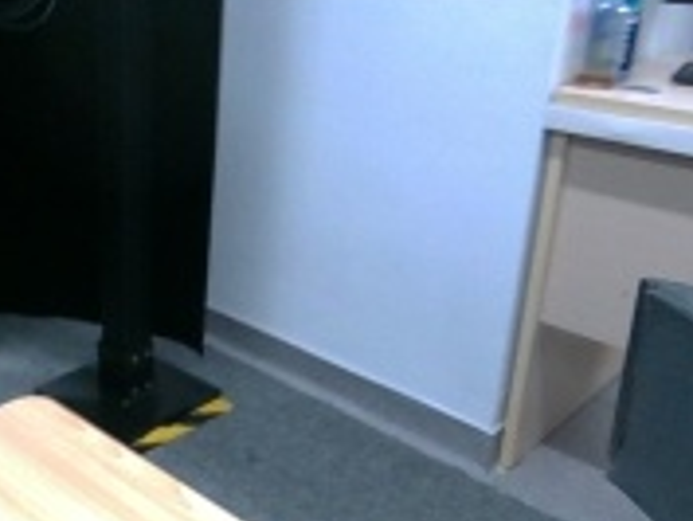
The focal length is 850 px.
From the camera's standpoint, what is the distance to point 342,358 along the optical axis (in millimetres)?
1857

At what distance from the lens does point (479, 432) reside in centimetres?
169.5

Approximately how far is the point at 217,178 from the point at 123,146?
1.244 feet

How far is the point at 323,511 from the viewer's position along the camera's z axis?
4.993 ft

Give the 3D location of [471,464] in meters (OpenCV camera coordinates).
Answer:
(0.231, 0.393, 1.707)

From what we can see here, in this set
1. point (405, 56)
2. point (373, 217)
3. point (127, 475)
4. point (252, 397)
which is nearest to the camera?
point (127, 475)

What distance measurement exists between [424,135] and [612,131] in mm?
330

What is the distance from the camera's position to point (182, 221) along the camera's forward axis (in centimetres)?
167.5

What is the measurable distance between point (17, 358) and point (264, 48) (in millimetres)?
869

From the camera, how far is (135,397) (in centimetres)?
175.5

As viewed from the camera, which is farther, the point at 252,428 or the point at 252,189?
the point at 252,189

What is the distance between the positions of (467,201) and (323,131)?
33.3 cm

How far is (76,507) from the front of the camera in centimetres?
58.9

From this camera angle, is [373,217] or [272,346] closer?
[373,217]

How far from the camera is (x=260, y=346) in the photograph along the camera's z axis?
1980mm

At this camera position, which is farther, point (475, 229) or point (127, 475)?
point (475, 229)

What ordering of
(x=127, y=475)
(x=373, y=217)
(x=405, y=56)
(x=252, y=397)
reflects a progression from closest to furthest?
1. (x=127, y=475)
2. (x=405, y=56)
3. (x=373, y=217)
4. (x=252, y=397)

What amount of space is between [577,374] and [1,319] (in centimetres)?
130.7

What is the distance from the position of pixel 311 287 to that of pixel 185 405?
14.47 inches

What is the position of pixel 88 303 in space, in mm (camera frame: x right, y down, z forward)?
(-567, 95, 1802)

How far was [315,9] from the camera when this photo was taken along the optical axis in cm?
165.1

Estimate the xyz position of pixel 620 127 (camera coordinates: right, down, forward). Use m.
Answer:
(0.404, -0.202, 1.385)

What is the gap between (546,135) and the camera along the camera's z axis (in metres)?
1.47
